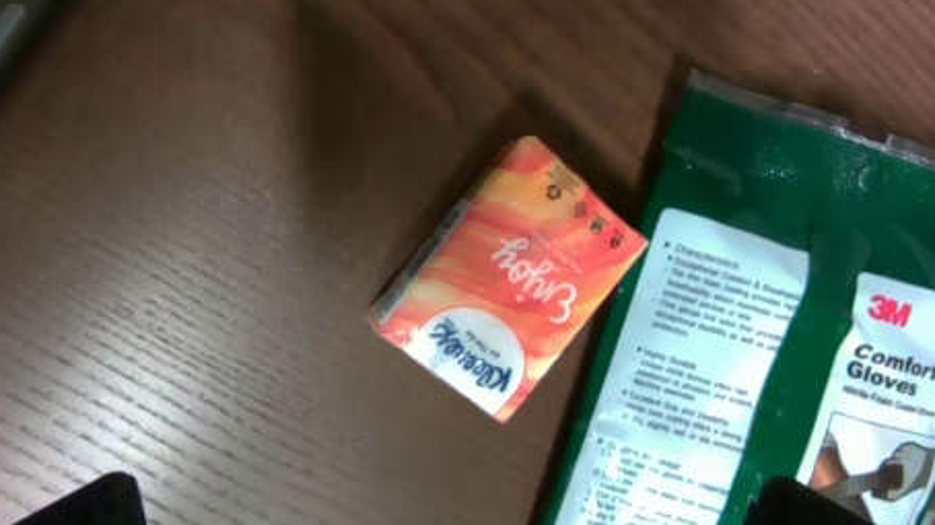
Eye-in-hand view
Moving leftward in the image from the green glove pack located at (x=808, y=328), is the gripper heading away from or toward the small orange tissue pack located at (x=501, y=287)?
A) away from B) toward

B

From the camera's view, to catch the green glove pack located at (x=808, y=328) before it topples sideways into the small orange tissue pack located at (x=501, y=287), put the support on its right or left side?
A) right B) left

B

